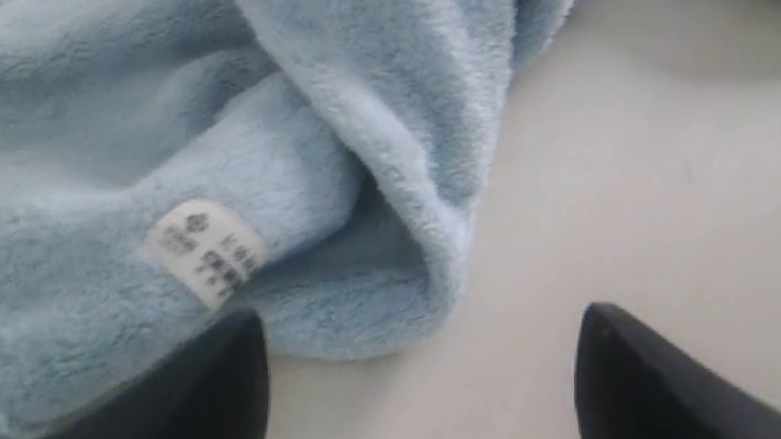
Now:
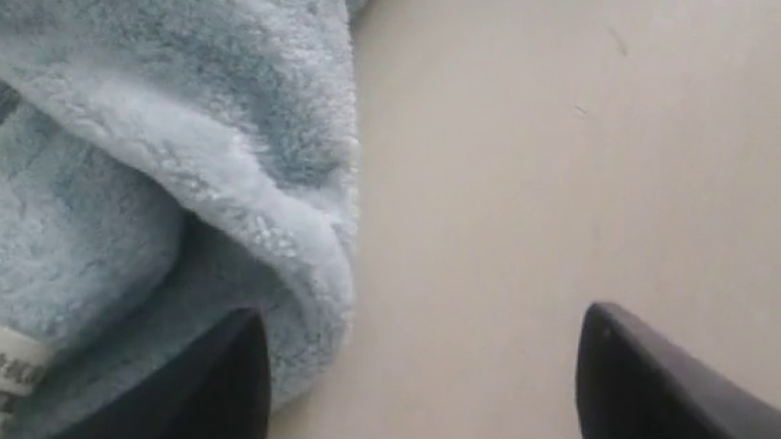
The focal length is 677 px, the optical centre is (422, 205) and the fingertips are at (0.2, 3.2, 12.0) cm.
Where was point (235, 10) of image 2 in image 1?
[450, 64]
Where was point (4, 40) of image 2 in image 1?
[293, 33]
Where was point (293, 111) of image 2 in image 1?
[460, 145]
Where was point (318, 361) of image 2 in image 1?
[428, 326]
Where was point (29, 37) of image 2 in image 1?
[309, 37]
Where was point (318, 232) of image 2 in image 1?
[458, 236]
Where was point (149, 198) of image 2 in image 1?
[348, 175]
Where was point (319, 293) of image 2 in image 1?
[449, 278]
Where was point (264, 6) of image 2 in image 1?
[466, 66]
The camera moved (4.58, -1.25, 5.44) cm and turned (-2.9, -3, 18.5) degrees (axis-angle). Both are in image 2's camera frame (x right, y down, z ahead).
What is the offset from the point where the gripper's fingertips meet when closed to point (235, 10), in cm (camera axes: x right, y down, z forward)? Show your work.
In image 1: (450, 64)
Lens distortion: small
With the camera's turn undone = (450, 64) rotated by (2.9, 3, -18.5) degrees = (433, 21)
Disparity in x = 433 − 235 = 198 px
Pixels from centre = 433 − 422 = 11 px
Depth = (focal length × move right − pixels from centre × move ahead) / disparity = (677 × 4.58 − 11 × 5.44) / 198 = (3100.66 − 59.84) / 198 = 3040.82 / 198 = 15.4 cm
Right of the camera = (x − centre x) × depth / focal length = (235 − 422) × 15.4 / 677 = -4.3 cm
Down from the camera = (y − centre y) × depth / focal length = (10 − 205) × 15.4 / 677 = -4.4 cm
Offset = (right, down, depth) − fingertips = (-4.3, -4.4, 15.4) − (0.2, 3.2, 12.0) = (-4.5, -7.6, 3.4) cm
Between the fingers? no
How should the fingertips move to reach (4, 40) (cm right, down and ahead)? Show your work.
In image 1: (293, 33)
Lens distortion: small
With the camera's turn undone = (293, 33) rotated by (2.9, 3, -18.5) degrees = (274, 43)
Disparity in x = 274 − 4 = 270 px
Pixels from centre = 274 − 422 = -148 px
Depth = (focal length × move right − pixels from centre × move ahead) / disparity = (677 × 4.58 − (-148) × 5.44) / 270 = (3100.66 − (-805.12)) / 270 = 3905.78 / 270 = 14.5 cm
Right of the camera = (x − centre x) × depth / focal length = (4 − 422) × 14.5 / 677 = -9.0 cm
Down from the camera = (y − centre y) × depth / focal length = (40 − 205) × 14.5 / 677 = -3.5 cm
Offset = (right, down, depth) − fingertips = (-9.0, -3.5, 14.5) − (0.2, 3.2, 12.0) = (-9.2, -6.7, 2.5) cm
Between the fingers? no
